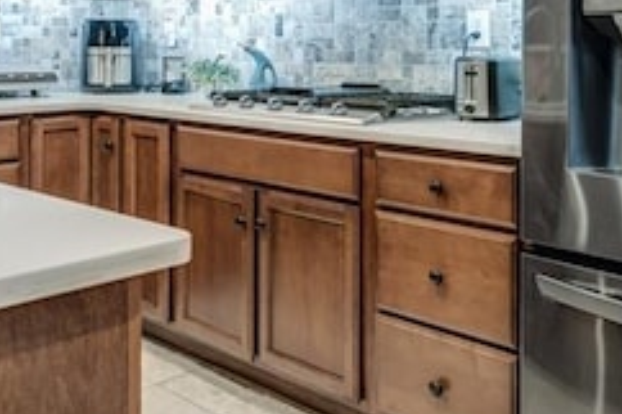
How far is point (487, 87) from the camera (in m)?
2.434
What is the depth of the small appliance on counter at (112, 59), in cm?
390.0
